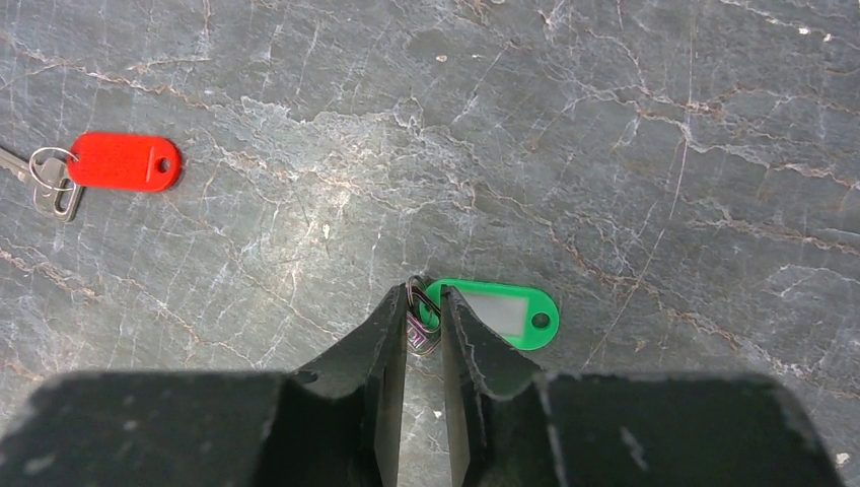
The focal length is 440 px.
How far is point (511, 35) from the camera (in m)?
0.150
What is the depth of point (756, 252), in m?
0.143
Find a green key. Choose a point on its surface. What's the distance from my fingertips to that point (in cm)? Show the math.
Where the fingertips would meet: pixel (423, 294), depth ≈ 15.0 cm
Green key: pixel (514, 309), depth ≈ 15.4 cm
Forward = object depth - fingertip depth = 15.4 - 15.0 = 0.4 cm
Right of the fingertips ≈ 3.2 cm
Down from the fingertips ≈ 0.6 cm
Distance = sqrt(forward^2 + right^2 + down^2) = sqrt(0.4^2 + 3.2^2 + 0.6^2) = 3.3 cm
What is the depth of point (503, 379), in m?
0.074
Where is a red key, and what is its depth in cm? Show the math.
Position in the image: (121, 161)
Edges: (121, 189), (126, 134)
Size in pixels = sqrt((126 - 121)^2 + (189 - 134)^2) = 55 px
True size ≈ 2.2 cm
Depth = focal length * true size / size in pixels = 440 * 2.2 / 55 = 17.6 cm
